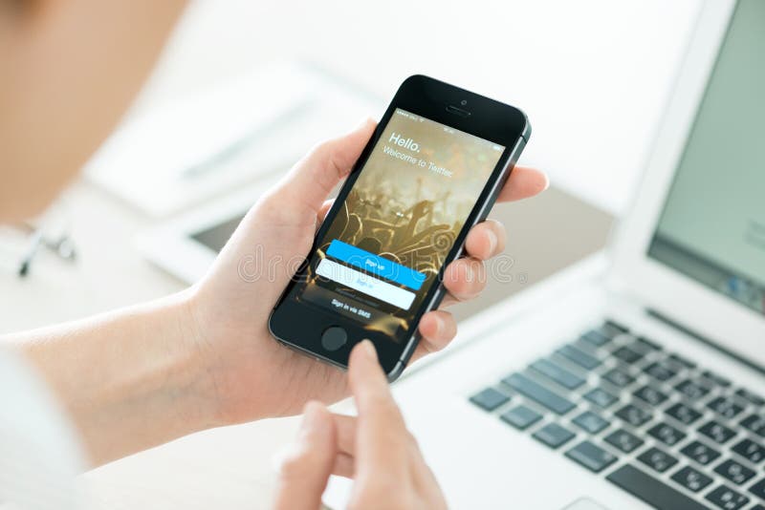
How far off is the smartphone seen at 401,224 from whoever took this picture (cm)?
It's roughly 59 cm from the lens.
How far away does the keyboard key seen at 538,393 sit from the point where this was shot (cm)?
Depth: 63 cm.
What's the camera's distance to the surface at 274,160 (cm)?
Approximately 78 cm.
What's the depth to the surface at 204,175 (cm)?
Somewhere near 77 cm.
